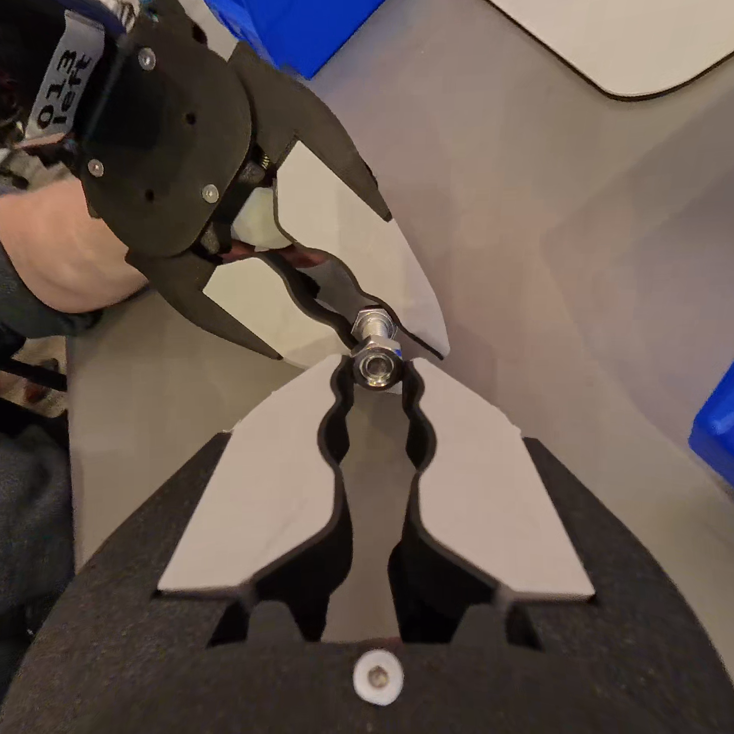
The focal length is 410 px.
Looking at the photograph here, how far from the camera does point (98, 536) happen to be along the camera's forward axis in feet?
0.959

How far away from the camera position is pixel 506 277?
21.4 centimetres

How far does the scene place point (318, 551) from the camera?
6.6cm

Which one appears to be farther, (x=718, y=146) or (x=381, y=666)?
(x=718, y=146)

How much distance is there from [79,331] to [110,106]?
33.7 cm

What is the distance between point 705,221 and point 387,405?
164 mm

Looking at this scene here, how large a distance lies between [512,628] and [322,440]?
5.0 centimetres

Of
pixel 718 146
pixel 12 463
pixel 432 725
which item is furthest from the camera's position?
pixel 12 463

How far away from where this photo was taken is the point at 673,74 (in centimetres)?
20.9

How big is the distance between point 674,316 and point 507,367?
0.069 meters

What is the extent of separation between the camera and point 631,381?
165mm

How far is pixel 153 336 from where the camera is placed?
14.27 inches

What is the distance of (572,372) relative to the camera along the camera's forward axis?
0.586 ft

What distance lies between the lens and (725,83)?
7.80 inches

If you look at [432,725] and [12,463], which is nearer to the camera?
[432,725]

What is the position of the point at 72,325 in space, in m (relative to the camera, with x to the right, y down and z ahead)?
(-0.280, -0.035, 0.399)

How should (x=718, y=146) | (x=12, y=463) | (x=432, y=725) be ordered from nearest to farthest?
(x=432, y=725), (x=718, y=146), (x=12, y=463)

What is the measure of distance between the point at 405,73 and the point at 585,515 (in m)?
0.358

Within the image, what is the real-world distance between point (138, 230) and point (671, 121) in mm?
246

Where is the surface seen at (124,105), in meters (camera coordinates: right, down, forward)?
(-0.082, -0.087, 0.148)

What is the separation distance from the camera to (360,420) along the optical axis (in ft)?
0.733

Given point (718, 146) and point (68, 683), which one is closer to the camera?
point (68, 683)

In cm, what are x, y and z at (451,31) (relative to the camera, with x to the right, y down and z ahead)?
(6.4, -24.5, 32.1)
